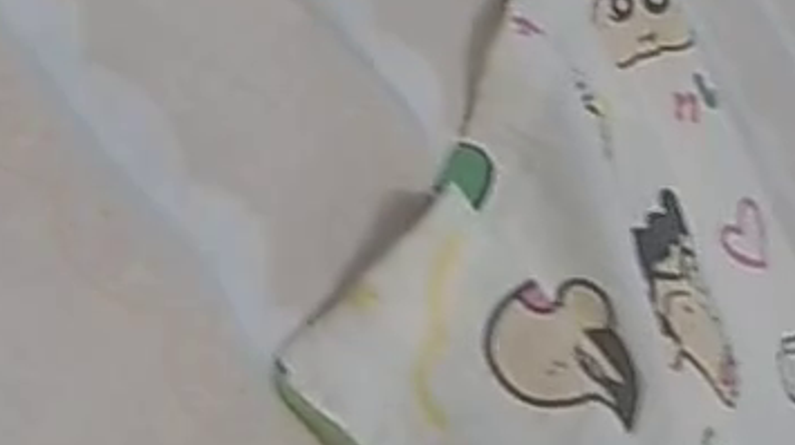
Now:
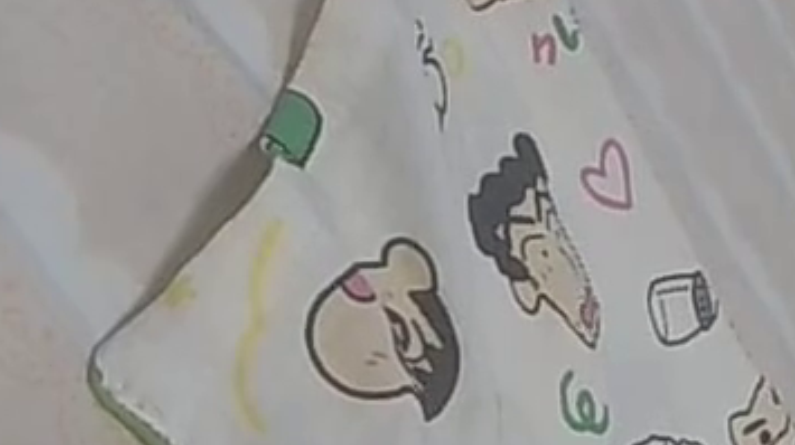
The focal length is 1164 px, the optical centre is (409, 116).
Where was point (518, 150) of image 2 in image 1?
[664, 207]
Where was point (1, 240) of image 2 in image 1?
[197, 295]
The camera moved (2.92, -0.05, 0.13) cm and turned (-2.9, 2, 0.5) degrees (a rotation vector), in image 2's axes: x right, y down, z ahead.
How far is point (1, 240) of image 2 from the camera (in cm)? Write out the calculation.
Same point in image 1: (197, 295)
Lens distortion: too large to triangulate
Estimated depth ≈ 20.6 cm
